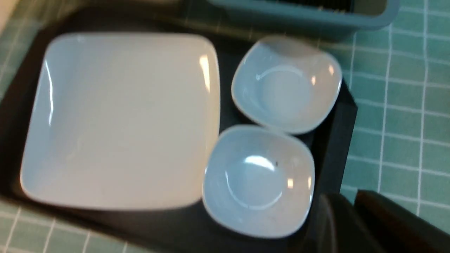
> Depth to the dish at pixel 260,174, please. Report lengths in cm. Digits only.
39.4
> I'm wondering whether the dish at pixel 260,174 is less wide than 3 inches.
No.
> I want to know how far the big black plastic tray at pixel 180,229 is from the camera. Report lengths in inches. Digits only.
15.0
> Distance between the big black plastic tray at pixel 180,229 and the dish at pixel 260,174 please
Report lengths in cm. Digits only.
11.7
